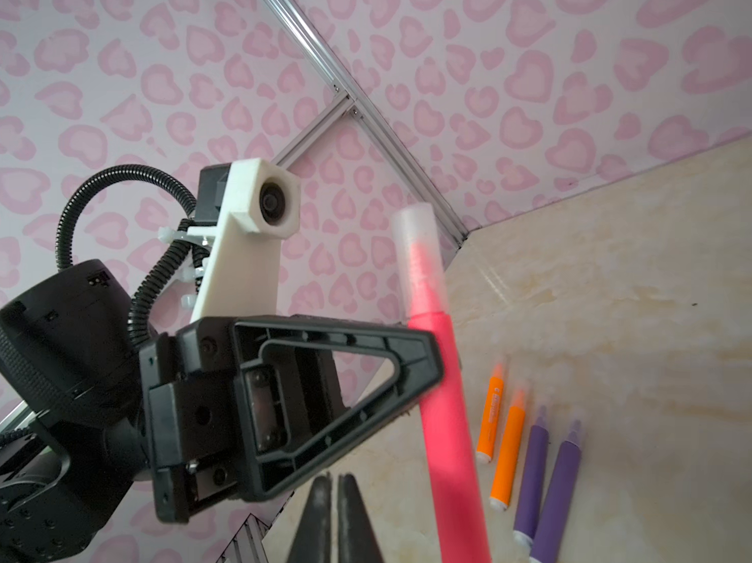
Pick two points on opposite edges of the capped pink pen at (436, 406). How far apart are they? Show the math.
True size ≈ 1.4 cm
Edges: (420, 409), (464, 402)
Size in the image = √((464 − 420)² + (409 − 402)²) = 45 px
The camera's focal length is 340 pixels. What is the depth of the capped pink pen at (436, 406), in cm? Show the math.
Distance = focal length × true size / size in the image = 340 × 1.4 / 45 = 10.6 cm
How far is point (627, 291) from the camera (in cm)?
36.8
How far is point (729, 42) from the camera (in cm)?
37.6
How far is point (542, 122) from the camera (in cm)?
55.7
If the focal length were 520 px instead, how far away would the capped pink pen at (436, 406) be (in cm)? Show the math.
Distance = focal length × true size / size in the image = 520 × 1.4 / 45 = 16.2 cm
